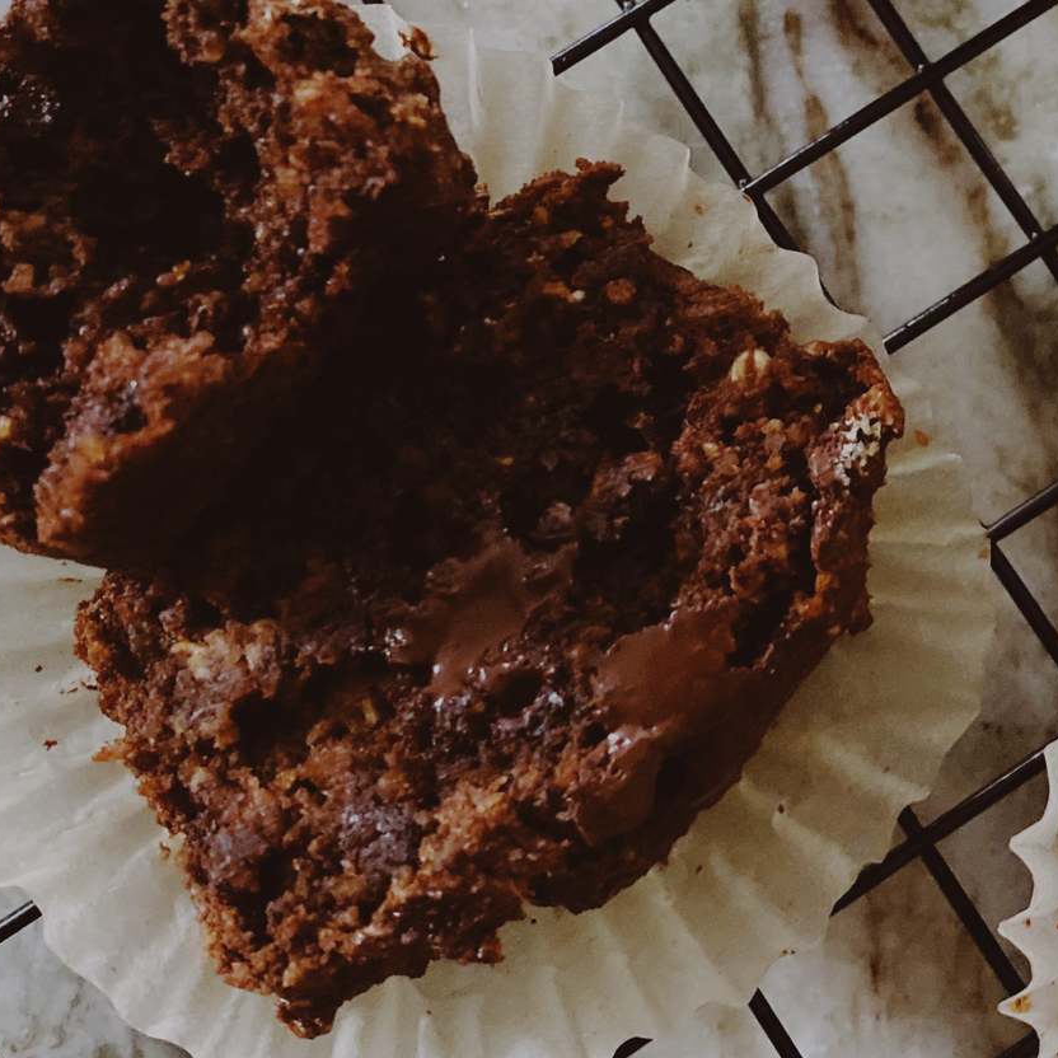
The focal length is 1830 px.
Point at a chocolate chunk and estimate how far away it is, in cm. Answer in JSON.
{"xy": [655, 711], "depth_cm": 14.3}
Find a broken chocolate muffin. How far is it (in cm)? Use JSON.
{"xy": [497, 608], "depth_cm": 14.8}
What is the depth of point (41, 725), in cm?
16.7
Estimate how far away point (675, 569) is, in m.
0.15
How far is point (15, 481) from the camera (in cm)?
14.2
